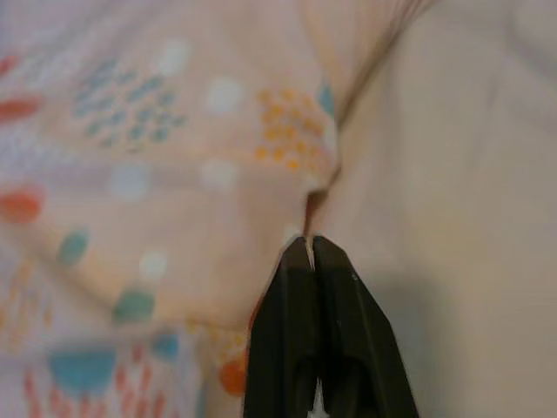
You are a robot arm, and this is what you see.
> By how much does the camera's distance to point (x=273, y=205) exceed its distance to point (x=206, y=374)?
1.5 inches
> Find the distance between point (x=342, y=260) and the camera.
3.4 inches
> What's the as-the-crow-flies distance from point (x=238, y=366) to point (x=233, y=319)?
0.8 inches
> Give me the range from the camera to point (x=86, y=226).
6.1 inches
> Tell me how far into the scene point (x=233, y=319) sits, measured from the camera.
6.5 inches
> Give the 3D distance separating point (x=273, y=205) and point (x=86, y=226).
3.5 inches
